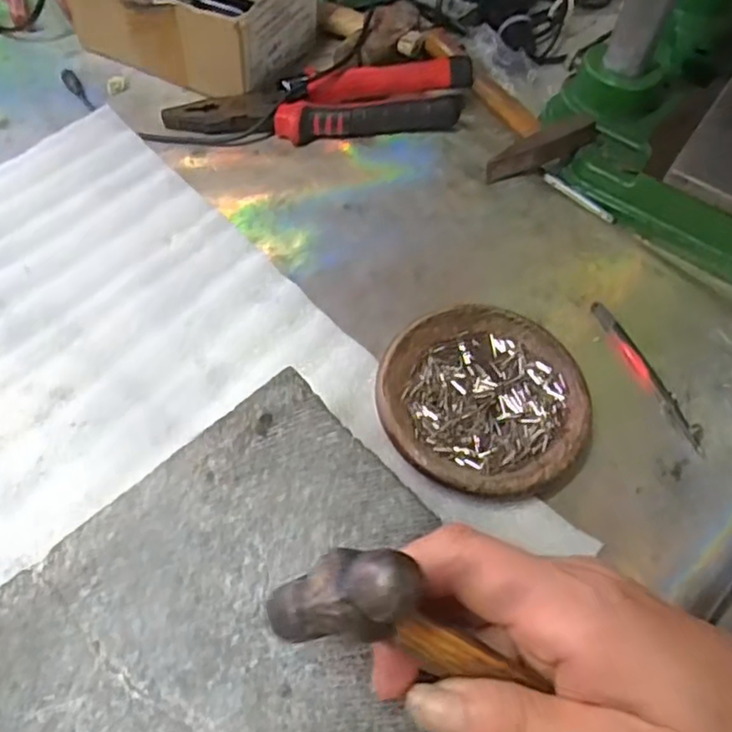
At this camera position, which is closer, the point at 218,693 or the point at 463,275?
the point at 218,693

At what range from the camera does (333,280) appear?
16.13 inches

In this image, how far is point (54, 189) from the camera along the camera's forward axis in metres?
0.427

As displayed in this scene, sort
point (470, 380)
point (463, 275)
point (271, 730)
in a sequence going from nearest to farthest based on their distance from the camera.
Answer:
1. point (271, 730)
2. point (470, 380)
3. point (463, 275)

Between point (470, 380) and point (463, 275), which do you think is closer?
point (470, 380)

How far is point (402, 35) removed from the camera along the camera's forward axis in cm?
53.1

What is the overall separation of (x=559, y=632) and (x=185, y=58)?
46.9cm

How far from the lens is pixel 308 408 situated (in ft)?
0.950

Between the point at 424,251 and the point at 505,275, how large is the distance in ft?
0.178

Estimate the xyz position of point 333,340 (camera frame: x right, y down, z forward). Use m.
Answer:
(-0.019, -0.015, 0.381)

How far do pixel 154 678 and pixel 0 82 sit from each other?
46.6 centimetres

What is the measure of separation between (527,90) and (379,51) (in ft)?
0.440

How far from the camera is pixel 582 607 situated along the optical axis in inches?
6.87

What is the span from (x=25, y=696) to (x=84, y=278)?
0.807 feet

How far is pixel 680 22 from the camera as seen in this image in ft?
1.992

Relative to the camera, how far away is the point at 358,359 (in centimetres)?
37.4

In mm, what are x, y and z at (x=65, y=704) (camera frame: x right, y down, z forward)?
(-100, 112, 219)

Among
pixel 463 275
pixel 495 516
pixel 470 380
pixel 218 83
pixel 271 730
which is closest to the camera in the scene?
pixel 271 730

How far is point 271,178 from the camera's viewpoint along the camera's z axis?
0.457 meters

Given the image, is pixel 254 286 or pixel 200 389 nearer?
pixel 200 389

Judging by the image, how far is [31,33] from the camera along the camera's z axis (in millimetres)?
535

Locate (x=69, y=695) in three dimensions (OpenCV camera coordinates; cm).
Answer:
(-9.9, 11.0, 22.1)

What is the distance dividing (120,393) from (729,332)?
1.187ft
